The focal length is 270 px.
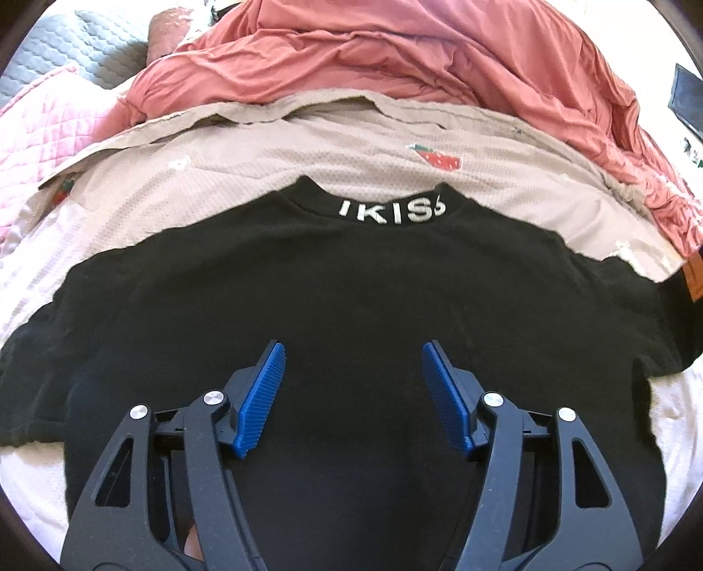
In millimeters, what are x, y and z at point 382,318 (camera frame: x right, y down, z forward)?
(18, 21, 150)

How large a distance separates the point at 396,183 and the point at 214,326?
0.197 meters

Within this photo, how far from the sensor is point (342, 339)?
0.141 metres

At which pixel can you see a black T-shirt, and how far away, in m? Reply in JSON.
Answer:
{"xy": [343, 281], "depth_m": 0.165}

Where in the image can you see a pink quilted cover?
(40, 145)

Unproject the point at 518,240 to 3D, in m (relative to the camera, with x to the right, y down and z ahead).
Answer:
(0.145, -0.034, 0.199)

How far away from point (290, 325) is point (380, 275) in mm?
64

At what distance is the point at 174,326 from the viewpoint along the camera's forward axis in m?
0.133

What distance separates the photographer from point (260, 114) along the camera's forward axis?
13.43 inches

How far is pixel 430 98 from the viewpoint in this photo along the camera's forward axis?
40.2 cm

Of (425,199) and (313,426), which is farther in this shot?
(425,199)

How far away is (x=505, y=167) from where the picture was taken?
0.955 feet

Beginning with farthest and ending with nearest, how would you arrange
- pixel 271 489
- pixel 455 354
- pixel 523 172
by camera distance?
pixel 523 172 → pixel 455 354 → pixel 271 489

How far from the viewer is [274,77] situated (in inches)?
12.84

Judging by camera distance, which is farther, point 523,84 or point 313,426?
point 523,84

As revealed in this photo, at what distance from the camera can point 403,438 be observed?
0.110 m

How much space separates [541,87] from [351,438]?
67.0 centimetres

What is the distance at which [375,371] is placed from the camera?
0.131 m

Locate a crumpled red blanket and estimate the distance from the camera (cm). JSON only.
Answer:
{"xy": [396, 53], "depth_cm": 33.6}

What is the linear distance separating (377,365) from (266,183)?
0.631 ft
